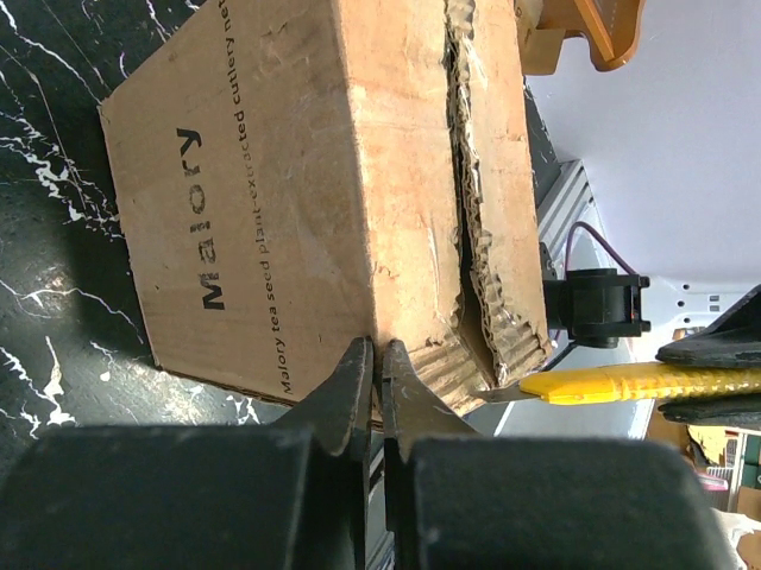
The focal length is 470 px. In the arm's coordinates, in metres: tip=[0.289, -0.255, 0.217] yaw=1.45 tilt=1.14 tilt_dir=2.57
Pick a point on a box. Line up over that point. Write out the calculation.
Box: at (299, 178)
Where the gripper would land: (173, 339)
Gap right in the picture ≈ -0.024 m, ignoring height (the point only appears right of the landing spot because of the viewpoint)
Gap up in the picture ≈ 0.054 m
Picture right, in the arm's axes = (cos(yaw), sin(yaw)) = (cos(1.45), sin(1.45)) = (0.121, 0.993)
Picture up, in the arm's axes = (-sin(yaw), cos(yaw)) = (-0.993, 0.121)
Move = gap right * picture right + gap up * picture up = -0.024 * (0.121, 0.993) + 0.054 * (-0.993, 0.121) = (-0.057, -0.017) m
New position = tip + move = (0.289, -0.255) + (-0.057, -0.017) = (0.232, -0.272) m
Length of the move = sqrt((-0.057)^2 + (-0.017)^2) = 0.059 m
Lined up to begin with (within 0.02 m)? 0.059 >= 0.02, so no
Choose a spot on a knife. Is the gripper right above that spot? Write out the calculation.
Knife: at (618, 382)
Where the gripper would land: (173, 339)
Gap right in the picture ≈ 0.063 m
Gap up in the picture ≈ -0.011 m
Picture right, in the arm's axes = (cos(yaw), sin(yaw)) = (cos(1.45), sin(1.45)) = (0.121, 0.993)
Picture up, in the arm's axes = (-sin(yaw), cos(yaw)) = (-0.993, 0.121)
Move = gap right * picture right + gap up * picture up = 0.063 * (0.121, 0.993) + (-0.011) * (-0.993, 0.121) = (0.019, 0.061) m
New position = tip + move = (0.289, -0.255) + (0.019, 0.061) = (0.308, -0.194) m
Length of the move = sqrt(0.019^2 + 0.061^2) = 0.064 m
Lined up (within 0.02 m)? 0.064 >= 0.02, so no
